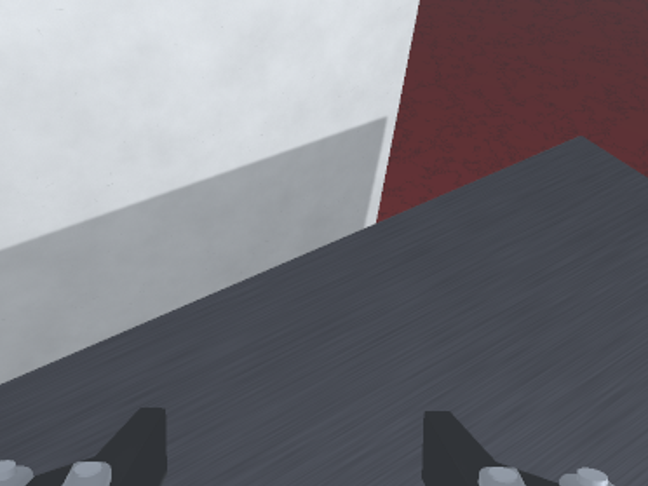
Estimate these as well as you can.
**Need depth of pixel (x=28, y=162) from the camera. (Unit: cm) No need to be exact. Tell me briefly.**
Approximately 42 cm.

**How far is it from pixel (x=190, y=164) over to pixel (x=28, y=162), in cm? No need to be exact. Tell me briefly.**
Approximately 14 cm.

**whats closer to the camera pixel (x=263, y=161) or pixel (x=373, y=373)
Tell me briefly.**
Pixel (x=373, y=373) sits closer.

